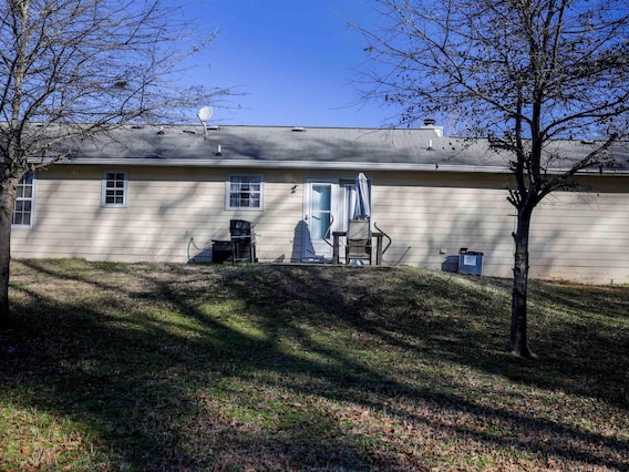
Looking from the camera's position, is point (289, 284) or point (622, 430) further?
point (289, 284)

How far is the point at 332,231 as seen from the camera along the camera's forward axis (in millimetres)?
13310

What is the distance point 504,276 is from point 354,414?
10032mm

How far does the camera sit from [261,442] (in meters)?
3.54

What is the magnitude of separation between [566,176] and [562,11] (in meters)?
1.76

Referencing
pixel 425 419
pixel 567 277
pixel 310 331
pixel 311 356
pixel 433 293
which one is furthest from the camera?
pixel 567 277

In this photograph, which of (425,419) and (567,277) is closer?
(425,419)

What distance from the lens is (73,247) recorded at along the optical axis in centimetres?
1338

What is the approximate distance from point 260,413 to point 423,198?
984 centimetres

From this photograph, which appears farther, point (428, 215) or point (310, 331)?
point (428, 215)

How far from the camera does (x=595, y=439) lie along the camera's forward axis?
400cm

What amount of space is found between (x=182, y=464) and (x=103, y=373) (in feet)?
6.94

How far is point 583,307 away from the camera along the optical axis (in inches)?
393

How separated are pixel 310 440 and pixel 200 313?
16.1 ft

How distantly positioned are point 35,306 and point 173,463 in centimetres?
551

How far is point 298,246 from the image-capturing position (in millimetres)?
13198

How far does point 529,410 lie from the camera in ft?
15.3

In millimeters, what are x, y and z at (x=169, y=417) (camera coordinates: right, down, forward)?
(-985, 1234, 3910)

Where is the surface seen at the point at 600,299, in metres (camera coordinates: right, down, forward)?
(5.38, 1.20, 10.73)

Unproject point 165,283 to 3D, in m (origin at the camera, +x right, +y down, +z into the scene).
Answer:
(-2.59, 0.82, 9.99)

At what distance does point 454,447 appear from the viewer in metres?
3.68

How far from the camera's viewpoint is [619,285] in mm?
12882

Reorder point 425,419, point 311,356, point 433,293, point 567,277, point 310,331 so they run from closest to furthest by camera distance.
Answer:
point 425,419, point 311,356, point 310,331, point 433,293, point 567,277
